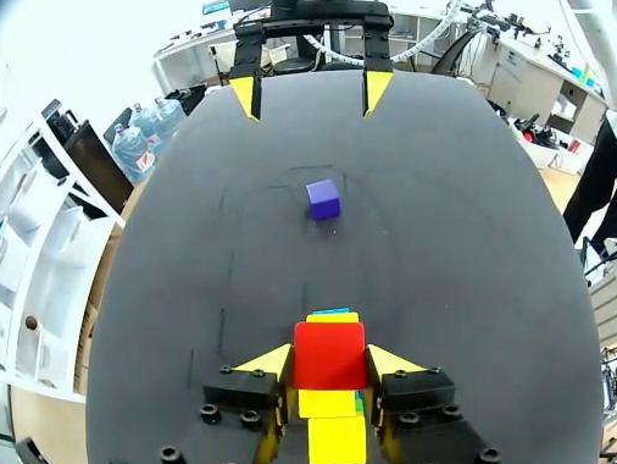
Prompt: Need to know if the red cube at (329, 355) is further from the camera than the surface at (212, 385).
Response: Yes

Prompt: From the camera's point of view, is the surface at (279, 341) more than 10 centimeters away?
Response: Yes

